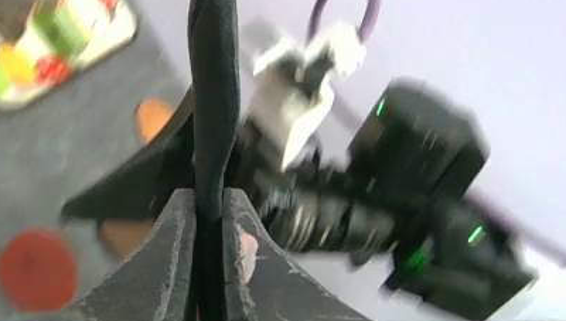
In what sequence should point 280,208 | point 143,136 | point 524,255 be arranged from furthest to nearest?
point 143,136 → point 524,255 → point 280,208

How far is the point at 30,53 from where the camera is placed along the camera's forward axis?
25.12 inches

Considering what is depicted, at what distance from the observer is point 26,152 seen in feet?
1.864

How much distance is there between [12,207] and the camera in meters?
0.523

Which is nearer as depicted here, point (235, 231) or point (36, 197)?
point (235, 231)

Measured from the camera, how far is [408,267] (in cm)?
40.3

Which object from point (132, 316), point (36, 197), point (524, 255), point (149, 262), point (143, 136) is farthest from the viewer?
point (143, 136)

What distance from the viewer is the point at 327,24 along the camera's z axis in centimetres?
84.2

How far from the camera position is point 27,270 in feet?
1.651

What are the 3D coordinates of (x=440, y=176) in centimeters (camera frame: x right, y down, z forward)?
(9.1, 0.9, 37.3)

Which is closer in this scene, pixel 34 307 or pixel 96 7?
pixel 34 307

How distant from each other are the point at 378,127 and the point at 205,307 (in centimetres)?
26.7

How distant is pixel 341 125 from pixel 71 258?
15.84 inches

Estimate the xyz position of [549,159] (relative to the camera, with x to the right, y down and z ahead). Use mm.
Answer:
(310, -3, 756)

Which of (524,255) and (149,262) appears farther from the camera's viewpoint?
(524,255)

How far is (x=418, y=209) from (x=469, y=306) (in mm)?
70

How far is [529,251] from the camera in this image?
444 millimetres

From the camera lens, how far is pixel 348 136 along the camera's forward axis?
81.8 cm

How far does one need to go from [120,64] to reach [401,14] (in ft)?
1.212

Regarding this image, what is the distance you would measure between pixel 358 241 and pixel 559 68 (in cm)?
46.9

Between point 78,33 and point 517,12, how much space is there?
52.0 cm

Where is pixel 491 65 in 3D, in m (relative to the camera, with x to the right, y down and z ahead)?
(0.250, -0.116, 0.767)

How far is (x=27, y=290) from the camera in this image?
1.620 ft
